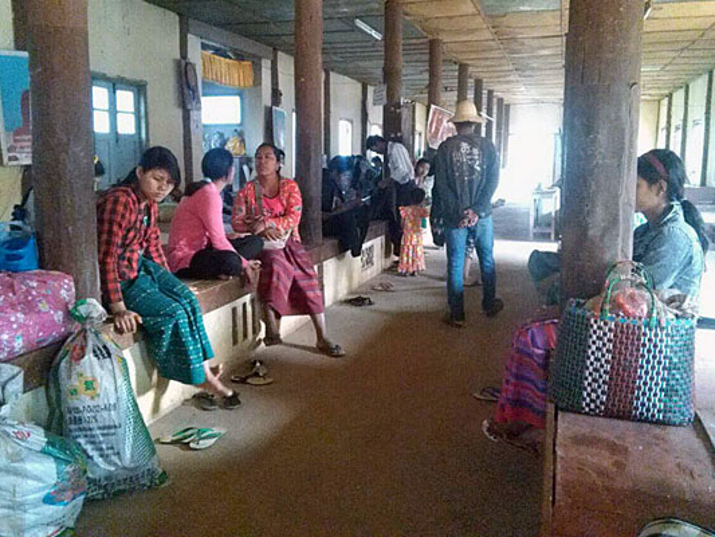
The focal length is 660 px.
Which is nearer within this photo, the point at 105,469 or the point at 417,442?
the point at 105,469

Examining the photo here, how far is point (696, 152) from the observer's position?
15470 millimetres

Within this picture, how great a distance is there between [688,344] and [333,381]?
6.66ft

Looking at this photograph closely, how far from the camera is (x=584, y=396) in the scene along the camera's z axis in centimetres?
218

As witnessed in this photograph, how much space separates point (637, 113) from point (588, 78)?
23 centimetres

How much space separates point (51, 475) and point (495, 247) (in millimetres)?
7765

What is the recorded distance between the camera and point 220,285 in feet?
12.3

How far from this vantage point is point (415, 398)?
345 cm

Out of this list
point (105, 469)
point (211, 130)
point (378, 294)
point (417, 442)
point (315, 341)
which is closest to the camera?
point (105, 469)

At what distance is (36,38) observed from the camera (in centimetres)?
254

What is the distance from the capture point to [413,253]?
7.15m

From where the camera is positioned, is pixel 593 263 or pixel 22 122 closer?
pixel 593 263

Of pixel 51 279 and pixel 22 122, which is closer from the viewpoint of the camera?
pixel 51 279

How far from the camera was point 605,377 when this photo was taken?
2.14 metres

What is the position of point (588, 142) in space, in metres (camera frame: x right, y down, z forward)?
(0.88, -0.48, 2.52)

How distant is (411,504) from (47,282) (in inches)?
62.0

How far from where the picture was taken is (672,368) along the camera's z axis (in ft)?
6.88

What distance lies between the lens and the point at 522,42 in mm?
10868

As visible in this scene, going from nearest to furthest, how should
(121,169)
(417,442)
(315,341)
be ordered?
(417,442) < (315,341) < (121,169)

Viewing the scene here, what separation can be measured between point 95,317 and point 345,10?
743cm

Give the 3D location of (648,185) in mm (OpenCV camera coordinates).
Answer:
(1190, -337, 2705)

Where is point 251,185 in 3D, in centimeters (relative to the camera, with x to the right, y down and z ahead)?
(-70, -54, 432)

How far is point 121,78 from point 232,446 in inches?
249
